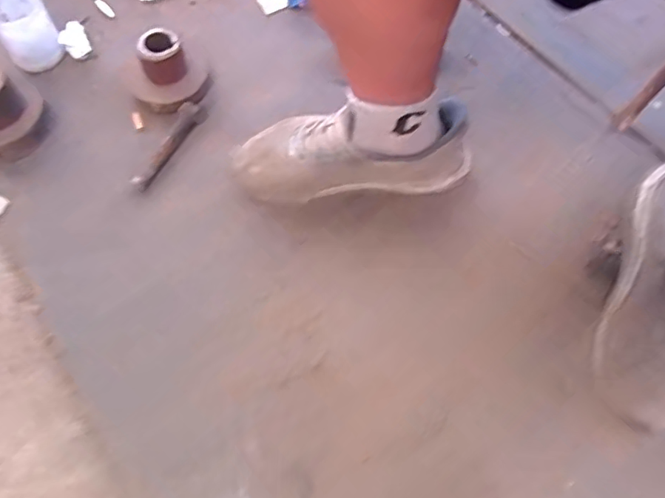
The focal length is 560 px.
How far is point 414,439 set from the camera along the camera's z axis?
641mm

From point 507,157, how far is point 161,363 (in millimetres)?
530

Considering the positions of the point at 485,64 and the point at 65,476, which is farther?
the point at 485,64

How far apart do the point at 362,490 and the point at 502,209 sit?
1.276 ft

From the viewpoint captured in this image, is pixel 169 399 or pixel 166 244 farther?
pixel 166 244

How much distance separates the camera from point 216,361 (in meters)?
0.657

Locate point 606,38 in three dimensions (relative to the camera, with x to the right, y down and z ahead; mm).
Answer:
(436, -339, 893)

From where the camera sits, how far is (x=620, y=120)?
0.802m

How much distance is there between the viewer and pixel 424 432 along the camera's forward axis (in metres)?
0.645

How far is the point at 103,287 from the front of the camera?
2.284 feet

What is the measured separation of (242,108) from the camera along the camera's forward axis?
0.797 m

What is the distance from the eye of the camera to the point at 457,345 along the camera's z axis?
678 millimetres

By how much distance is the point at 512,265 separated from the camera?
28.63 inches

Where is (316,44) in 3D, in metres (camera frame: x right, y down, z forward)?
(-0.026, -0.323, 0.857)

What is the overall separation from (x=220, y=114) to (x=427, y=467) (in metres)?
0.523

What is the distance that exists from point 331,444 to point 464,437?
14.6cm

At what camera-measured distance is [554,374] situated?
0.677 meters

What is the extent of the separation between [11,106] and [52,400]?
1.248 ft

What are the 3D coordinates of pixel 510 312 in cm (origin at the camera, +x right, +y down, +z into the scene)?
(21.1, 7.4, 69.9)

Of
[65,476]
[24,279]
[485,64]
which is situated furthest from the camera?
[485,64]

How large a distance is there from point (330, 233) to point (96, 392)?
0.335m

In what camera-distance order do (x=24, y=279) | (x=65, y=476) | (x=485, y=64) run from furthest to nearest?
(x=485, y=64)
(x=24, y=279)
(x=65, y=476)

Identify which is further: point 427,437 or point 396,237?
point 396,237
